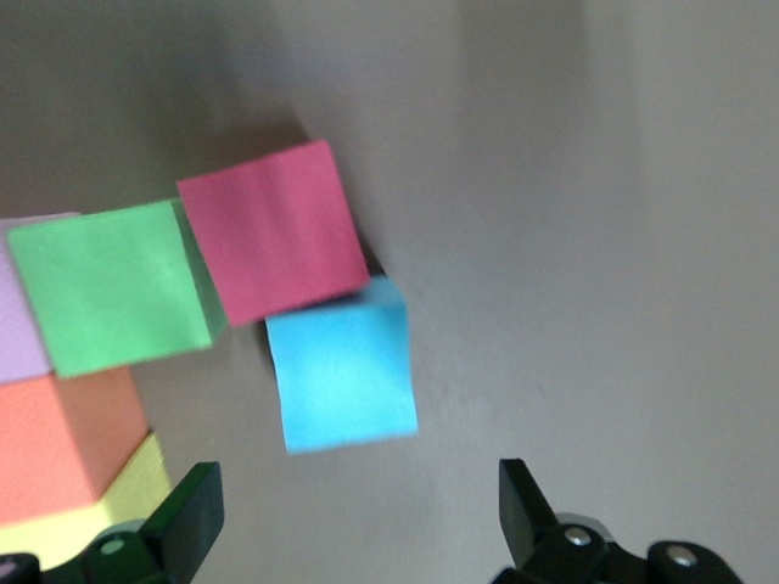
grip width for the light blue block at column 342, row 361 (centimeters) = 5.4
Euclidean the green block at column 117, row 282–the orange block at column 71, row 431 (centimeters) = 6.4
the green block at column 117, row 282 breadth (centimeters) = 6.1
